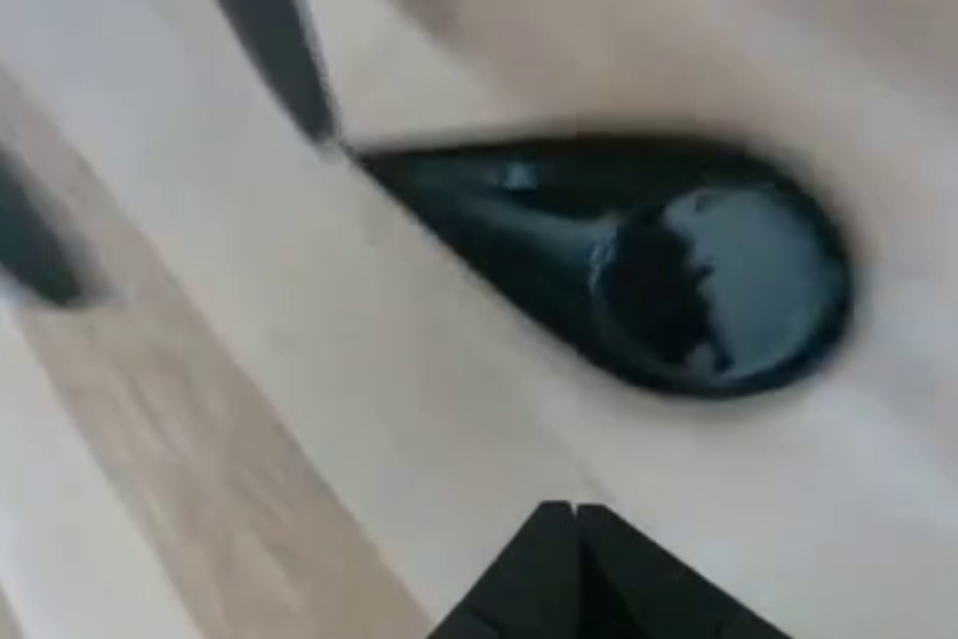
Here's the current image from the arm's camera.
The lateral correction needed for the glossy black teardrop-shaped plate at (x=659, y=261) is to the right.
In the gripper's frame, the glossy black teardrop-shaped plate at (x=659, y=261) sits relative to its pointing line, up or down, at 0.025 meters up.
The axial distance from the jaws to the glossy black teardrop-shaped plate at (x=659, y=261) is 0.062 meters.
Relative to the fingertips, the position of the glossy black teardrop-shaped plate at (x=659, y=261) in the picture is higher.
